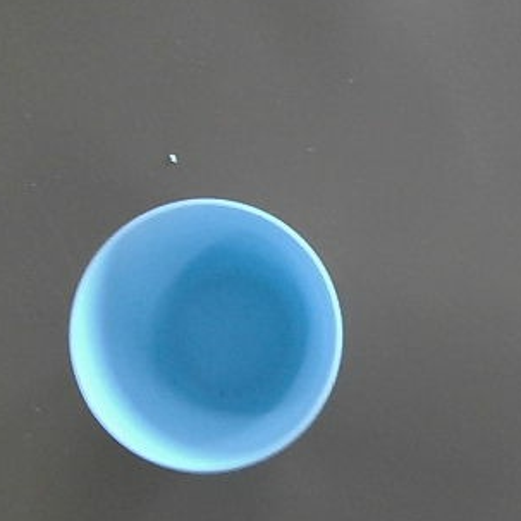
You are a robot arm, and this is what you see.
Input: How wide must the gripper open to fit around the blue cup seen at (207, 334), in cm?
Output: 7.7 cm
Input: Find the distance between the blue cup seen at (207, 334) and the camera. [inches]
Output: 11.8 in
